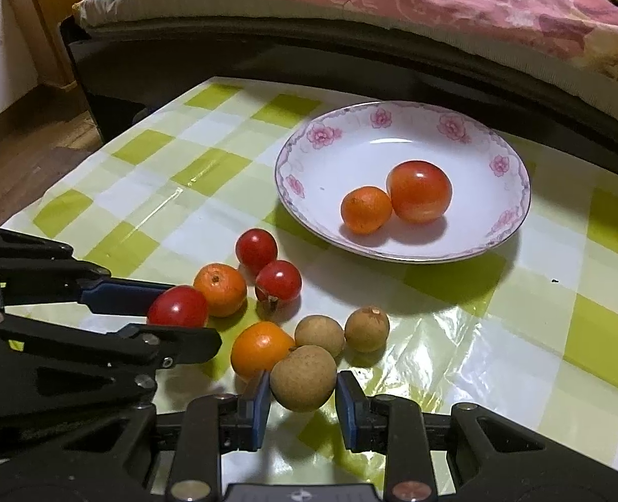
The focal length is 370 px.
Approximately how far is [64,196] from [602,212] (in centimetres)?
50.7

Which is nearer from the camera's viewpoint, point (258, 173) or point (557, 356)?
point (557, 356)

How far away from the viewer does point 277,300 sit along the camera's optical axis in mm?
214

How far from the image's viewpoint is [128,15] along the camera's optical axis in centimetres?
52.3

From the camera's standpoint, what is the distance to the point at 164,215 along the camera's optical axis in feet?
0.98

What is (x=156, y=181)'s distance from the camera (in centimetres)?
33.0

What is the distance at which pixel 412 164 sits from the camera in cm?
23.7

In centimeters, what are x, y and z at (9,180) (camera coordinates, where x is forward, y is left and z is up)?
(94.2, 98.4, 26.8)

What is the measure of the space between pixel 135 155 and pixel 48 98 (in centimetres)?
145.0

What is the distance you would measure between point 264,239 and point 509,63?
0.841 ft

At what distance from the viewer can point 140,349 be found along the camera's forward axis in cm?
12.3

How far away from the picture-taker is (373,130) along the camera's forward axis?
0.32 metres

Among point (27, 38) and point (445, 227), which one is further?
point (27, 38)

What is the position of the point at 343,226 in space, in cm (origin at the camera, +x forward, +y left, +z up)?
(25.6, -2.4, 1.7)

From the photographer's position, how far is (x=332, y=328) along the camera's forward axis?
7.61 inches

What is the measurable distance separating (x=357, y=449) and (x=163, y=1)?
61.9cm

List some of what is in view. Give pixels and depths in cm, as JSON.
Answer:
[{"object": "brown longan", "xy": [302, 378], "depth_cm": 13.3}]

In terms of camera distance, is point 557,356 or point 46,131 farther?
point 46,131
